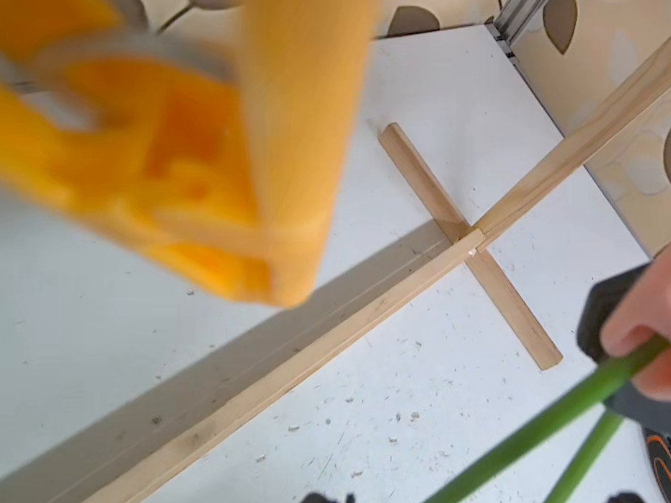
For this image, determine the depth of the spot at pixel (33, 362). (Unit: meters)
0.332
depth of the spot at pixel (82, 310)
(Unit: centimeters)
35.0
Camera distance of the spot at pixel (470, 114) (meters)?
0.559
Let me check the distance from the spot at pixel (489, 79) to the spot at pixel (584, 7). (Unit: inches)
7.3
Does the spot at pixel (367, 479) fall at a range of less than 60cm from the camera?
yes
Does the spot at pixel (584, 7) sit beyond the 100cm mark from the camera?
no
